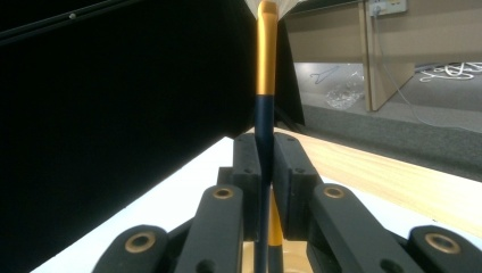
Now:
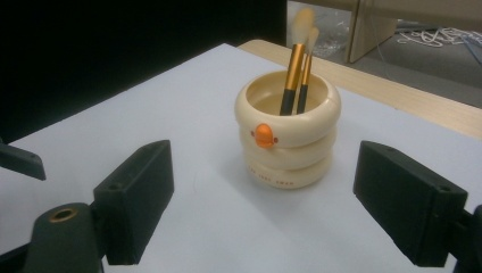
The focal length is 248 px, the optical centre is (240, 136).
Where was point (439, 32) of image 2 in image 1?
[465, 63]
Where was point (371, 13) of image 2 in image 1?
[383, 61]
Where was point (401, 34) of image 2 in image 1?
[423, 72]
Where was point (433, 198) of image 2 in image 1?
on the gripper
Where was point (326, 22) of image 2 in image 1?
[340, 73]
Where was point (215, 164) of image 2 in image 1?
out of view
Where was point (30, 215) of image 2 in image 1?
out of view
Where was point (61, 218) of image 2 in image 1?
on the gripper
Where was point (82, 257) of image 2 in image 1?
on the gripper
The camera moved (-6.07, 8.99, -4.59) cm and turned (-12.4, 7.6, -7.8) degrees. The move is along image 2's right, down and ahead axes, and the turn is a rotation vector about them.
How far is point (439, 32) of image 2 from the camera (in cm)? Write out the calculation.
In image 1: (465, 63)
Lens distortion: small
With the camera's turn undone = (465, 63) rotated by (12.4, -7.6, 7.8) degrees = (435, 41)
Parallax in y = 41 - 32 = 9 px, too small to triangulate
Depth by eye ≈ 178.2 cm
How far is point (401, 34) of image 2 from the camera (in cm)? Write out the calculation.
In image 1: (423, 72)
Lens distortion: small
With the camera's turn undone = (423, 72) rotated by (12.4, -7.6, 7.8) degrees = (397, 43)
Parallax in y = 43 - 34 = 9 px, too small to triangulate
Depth by eye ≈ 182.7 cm
